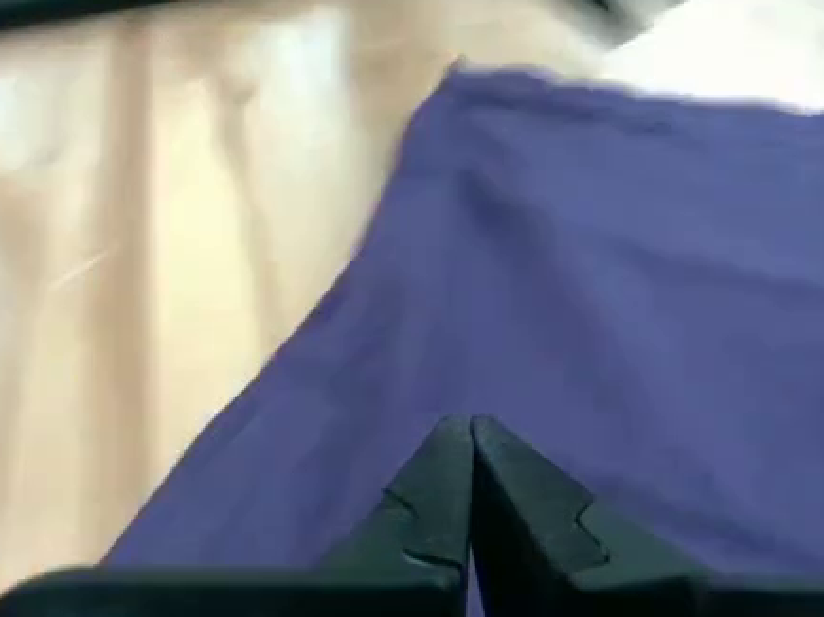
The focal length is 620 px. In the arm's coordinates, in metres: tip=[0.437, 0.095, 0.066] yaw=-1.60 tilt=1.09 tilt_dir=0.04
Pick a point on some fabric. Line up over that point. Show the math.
Fabric: at (641, 281)
Where the gripper would land: (487, 583)
Offset right in the picture: about 0.066 m
Offset up in the picture: about 0.111 m
Picture right, in the arm's axes = (cos(yaw), sin(yaw)) = (cos(-1.60), sin(-1.60)) = (-0.029, -1.000)
Picture up, in the arm's axes = (-sin(yaw), cos(yaw)) = (1.000, -0.029)
Move = offset right * picture right + offset up * picture up = 0.066 * (-0.029, -1.000) + 0.111 * (1.000, -0.029) = (0.109, -0.069) m
Target = tip + move = (0.437, 0.095) + (0.109, -0.069) = (0.546, 0.026) m
Length of the move = sqrt(0.109^2 + (-0.069)^2) = 0.129 m
Lined up before moving (within 0.02 m)? 0.129 >= 0.02, so no
